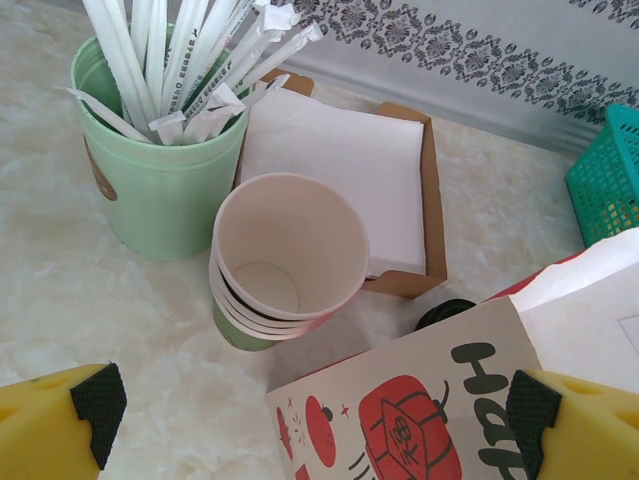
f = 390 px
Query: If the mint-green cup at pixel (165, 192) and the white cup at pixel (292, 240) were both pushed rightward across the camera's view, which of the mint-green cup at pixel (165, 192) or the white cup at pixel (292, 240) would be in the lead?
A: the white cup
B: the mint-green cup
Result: A: the white cup
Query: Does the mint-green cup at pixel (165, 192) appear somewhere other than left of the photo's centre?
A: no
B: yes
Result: A: no
